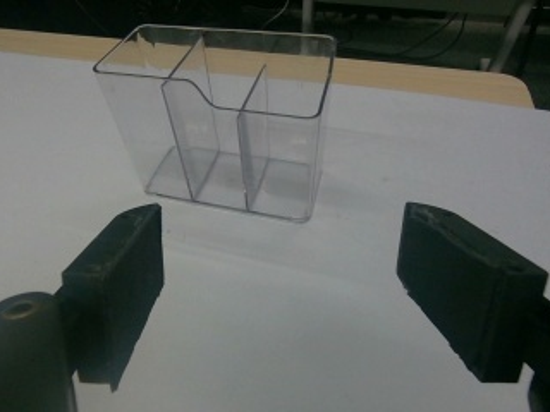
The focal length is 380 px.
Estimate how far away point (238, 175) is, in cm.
23.6
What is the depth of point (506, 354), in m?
0.070
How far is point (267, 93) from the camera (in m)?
0.245
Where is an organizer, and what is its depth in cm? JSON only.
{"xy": [262, 90], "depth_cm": 23.9}
